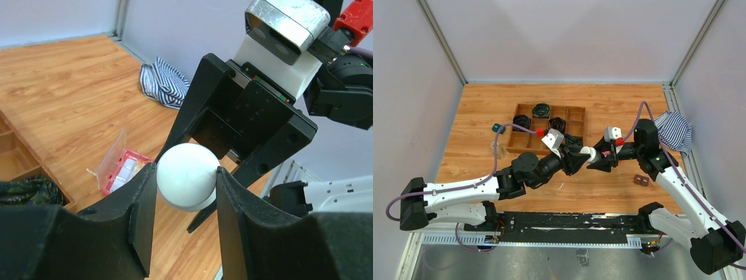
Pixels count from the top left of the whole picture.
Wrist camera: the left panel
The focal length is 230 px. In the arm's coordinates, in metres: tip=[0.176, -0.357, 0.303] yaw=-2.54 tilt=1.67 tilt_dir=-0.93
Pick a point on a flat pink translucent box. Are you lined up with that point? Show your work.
Flat pink translucent box: pixel (119, 166)
Where the gripper would land if lowered straight down: (189, 170)
Gap right in the image: about -0.051 m
Gap up in the image: about 0.198 m
Image right, in the arm's axes = (cos(yaw), sin(yaw)) = (cos(-2.54), sin(-2.54)) = (-0.824, -0.566)
Image up, in the arm's axes = (-sin(yaw), cos(yaw)) = (0.566, -0.824)
Move = gap right * image right + gap up * image up = -0.051 * (-0.824, -0.566) + 0.198 * (0.566, -0.824) = (0.154, -0.134) m
New position = tip + move = (0.176, -0.357) + (0.154, -0.134) = (0.330, -0.491) m
Distance to move = sqrt(0.154^2 + (-0.134)^2) = 0.204 m
Lined up (within 0.02 m)? 0.204 >= 0.02, so no
